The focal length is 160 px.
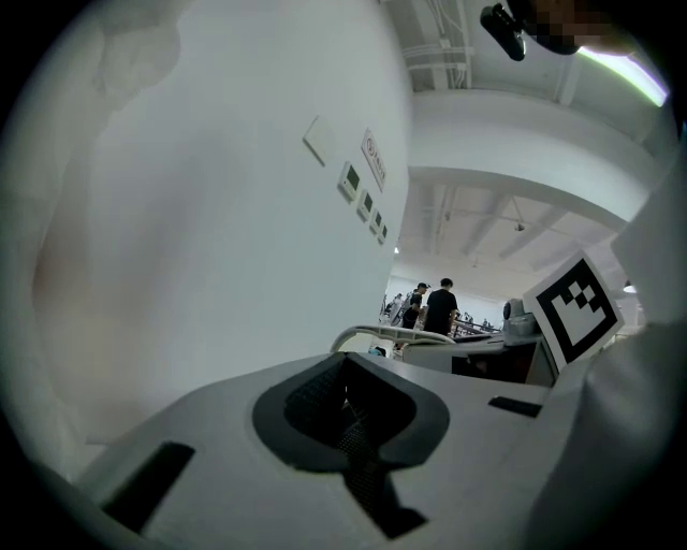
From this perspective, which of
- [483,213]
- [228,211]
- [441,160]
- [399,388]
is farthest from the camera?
[483,213]

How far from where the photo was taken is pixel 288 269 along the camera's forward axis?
1.027 ft

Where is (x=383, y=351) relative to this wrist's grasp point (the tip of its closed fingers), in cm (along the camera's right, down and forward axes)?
(73.9, 135.0, 262.0)

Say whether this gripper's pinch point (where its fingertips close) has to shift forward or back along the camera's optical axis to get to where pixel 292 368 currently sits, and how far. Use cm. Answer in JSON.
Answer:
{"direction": "back", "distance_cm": 2.8}

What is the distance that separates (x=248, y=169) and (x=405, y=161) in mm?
1177

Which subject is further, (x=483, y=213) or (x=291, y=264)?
(x=483, y=213)

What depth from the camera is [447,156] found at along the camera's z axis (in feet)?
3.09

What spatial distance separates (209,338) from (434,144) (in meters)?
1.69

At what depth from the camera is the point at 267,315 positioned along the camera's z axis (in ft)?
0.94

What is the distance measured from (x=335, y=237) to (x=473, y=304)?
5924 mm

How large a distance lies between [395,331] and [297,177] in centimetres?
30.8

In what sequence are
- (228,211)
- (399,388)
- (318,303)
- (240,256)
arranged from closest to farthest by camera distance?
1. (399,388)
2. (228,211)
3. (240,256)
4. (318,303)

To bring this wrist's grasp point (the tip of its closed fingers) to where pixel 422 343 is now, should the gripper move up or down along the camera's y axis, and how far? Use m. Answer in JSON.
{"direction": "down", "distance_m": 0.021}

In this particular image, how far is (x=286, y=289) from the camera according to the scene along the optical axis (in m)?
0.32

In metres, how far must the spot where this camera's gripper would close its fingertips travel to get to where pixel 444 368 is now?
0.09

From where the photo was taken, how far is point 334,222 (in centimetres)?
41.7

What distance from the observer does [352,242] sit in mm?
530

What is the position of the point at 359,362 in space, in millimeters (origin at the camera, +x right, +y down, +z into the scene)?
(10, 53, 90)

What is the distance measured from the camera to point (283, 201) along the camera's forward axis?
26.7 centimetres

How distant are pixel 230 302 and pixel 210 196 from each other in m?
0.15

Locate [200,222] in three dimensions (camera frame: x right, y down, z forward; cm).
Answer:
(-17.9, -6.5, 16.0)

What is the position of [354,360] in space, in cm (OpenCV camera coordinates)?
(0.8, 5.3, 9.3)

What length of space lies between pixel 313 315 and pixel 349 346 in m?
0.38

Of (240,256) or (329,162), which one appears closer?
(240,256)

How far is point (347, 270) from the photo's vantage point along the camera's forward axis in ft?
1.76

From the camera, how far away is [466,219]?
3.00 m

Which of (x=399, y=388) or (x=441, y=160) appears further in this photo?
(x=441, y=160)
